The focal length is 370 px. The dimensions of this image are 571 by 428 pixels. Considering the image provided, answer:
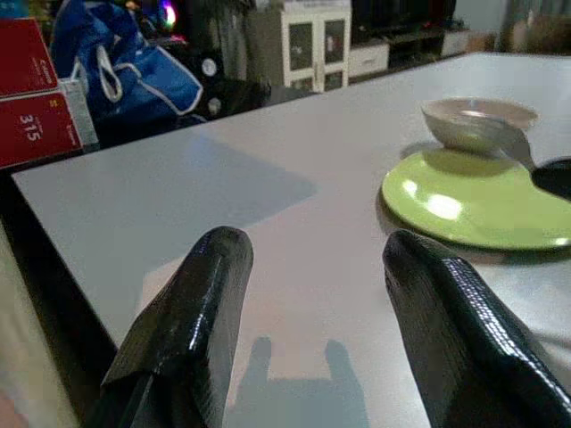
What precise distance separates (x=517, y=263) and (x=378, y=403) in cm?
18.8

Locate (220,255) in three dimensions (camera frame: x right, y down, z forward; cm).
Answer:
(-1.5, 0.9, 8.0)

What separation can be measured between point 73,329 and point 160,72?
0.620 meters

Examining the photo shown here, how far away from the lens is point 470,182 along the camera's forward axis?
1.474 feet

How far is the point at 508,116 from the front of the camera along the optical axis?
1.763 ft

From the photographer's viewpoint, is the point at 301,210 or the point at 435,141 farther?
the point at 435,141

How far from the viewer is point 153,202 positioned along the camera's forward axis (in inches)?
17.62

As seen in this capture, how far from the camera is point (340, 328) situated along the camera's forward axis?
0.268 m

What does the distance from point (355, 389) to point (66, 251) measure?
0.309 m

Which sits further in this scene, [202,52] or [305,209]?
[202,52]

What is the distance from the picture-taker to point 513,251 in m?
0.328

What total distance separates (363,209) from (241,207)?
0.141 meters

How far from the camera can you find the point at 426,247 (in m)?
0.083

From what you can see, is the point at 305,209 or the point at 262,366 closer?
the point at 262,366

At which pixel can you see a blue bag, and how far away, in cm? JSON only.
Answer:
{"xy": [126, 72], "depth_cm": 70.8}

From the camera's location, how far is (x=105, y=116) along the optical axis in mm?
706

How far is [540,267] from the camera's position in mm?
311

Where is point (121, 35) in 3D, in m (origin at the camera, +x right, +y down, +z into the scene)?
(-0.335, -0.358, 0.728)
